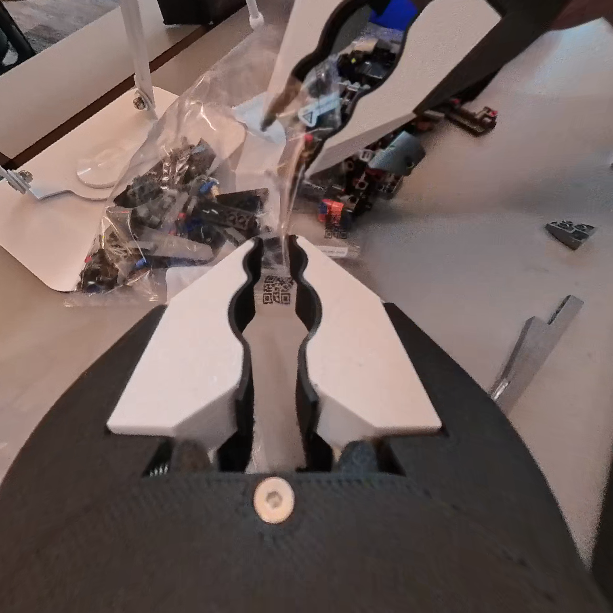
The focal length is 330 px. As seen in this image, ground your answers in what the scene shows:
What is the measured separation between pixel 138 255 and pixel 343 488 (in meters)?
0.217

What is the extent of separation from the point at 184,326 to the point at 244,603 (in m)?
0.058

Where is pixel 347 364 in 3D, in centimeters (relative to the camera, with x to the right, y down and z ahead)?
(0.9, 1.2, 7.9)

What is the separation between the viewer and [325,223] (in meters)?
0.260

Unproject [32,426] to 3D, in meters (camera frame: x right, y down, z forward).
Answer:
(-0.172, 0.073, 0.196)

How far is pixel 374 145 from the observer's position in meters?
0.247

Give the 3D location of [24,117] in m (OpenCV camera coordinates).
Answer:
(-0.317, -0.213, 0.314)

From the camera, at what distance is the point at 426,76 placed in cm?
13.2

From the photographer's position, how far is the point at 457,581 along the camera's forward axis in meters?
0.048

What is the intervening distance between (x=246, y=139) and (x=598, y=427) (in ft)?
0.827

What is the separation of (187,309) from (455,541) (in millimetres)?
74

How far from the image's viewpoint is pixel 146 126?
0.972 ft

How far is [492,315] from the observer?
0.756 feet

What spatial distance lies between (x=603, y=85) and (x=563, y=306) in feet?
0.882

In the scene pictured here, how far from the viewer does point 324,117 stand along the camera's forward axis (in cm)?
16.1

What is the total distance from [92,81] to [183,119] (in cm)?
26.5

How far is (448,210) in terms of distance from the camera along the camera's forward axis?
266 millimetres

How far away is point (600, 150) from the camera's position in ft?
0.954
